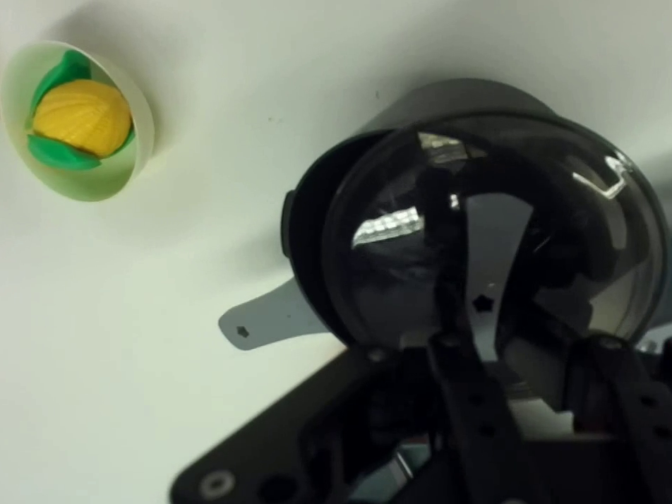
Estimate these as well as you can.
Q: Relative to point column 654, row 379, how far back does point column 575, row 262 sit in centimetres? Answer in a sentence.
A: The depth of point column 575, row 262 exceeds that of point column 654, row 379 by 5.3 cm.
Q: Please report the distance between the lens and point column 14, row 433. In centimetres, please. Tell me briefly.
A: The depth of point column 14, row 433 is 47.4 cm.
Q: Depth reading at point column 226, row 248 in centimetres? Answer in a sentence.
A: In camera coordinates, point column 226, row 248 has a depth of 32.1 cm.
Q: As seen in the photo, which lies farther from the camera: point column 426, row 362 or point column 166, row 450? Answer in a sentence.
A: Depth comparison of point column 426, row 362 and point column 166, row 450: the farther is point column 166, row 450.
